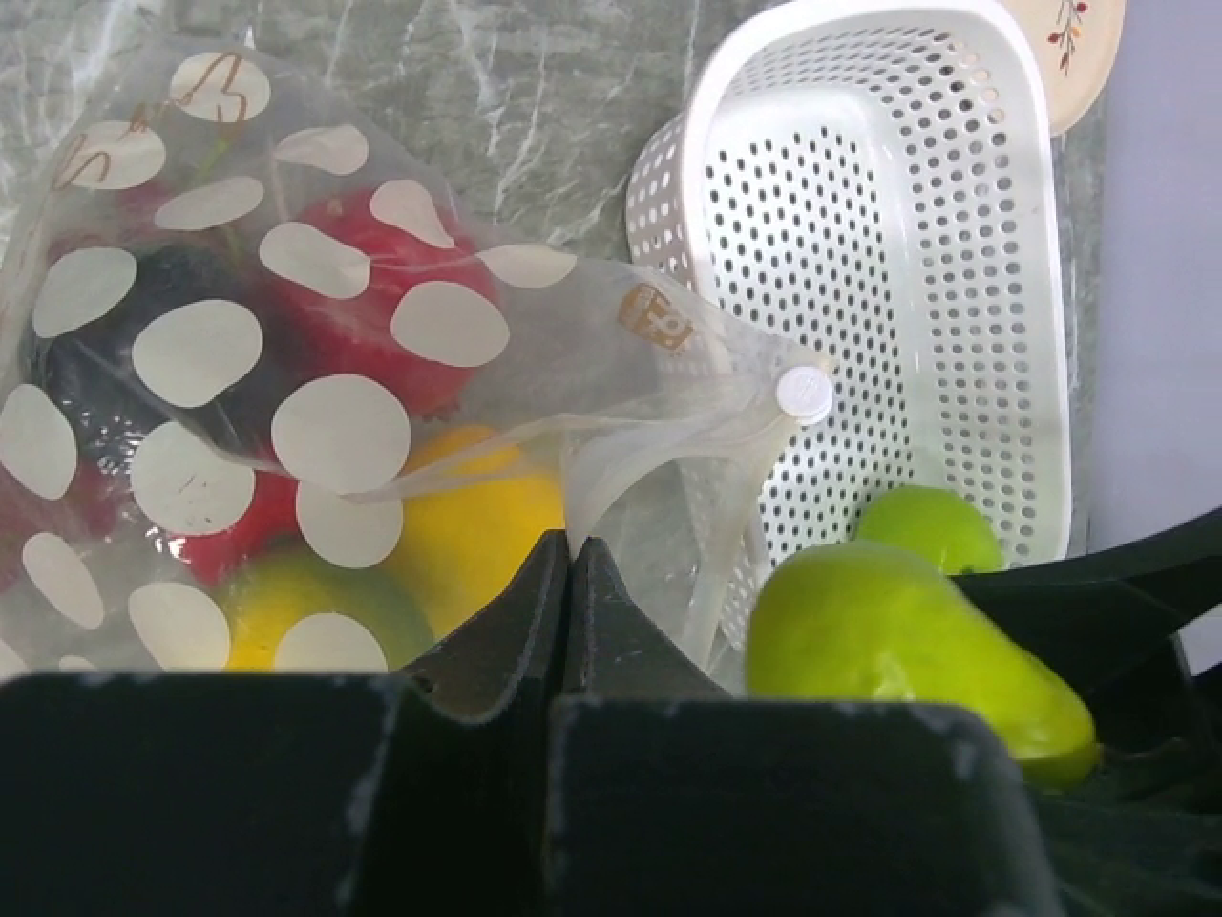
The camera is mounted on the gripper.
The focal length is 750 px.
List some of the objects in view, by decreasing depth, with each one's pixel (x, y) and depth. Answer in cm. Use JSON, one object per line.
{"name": "beige floral plate", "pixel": [1075, 42], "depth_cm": 51.2}
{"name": "white plastic basket", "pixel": [867, 184], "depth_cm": 43.6}
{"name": "green apple", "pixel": [940, 526], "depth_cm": 42.6}
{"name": "red fruit", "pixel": [126, 220], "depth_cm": 22.4}
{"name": "red fruit", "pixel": [354, 335], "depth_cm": 20.0}
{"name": "red fruit", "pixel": [88, 511], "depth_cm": 19.2}
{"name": "dark purple fruit", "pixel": [86, 371], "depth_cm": 19.0}
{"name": "yellow fruit", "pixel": [457, 551], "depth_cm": 18.5}
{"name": "red fruit", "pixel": [270, 518], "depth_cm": 18.4}
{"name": "yellow fruit", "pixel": [285, 610], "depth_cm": 18.4}

